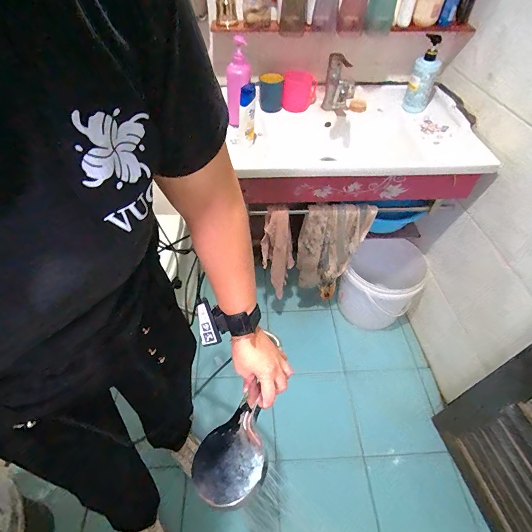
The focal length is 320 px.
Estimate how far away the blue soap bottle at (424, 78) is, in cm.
102.1
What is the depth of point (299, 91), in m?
1.02
